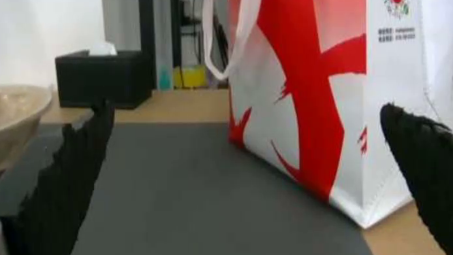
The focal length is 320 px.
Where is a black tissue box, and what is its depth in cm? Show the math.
Pixel: (120, 78)
Opposite edges: (57, 79), (151, 80)
Span in the image = sqrt((151 - 57)^2 + (80 - 79)^2) = 94 px
True span ≈ 22.6 cm
Distance from the camera = focal length * true span / span in the image = 320 * 22.6 / 94 = 76.9 cm
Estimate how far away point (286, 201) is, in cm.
41.3
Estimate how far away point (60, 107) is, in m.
0.785
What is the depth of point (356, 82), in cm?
33.3
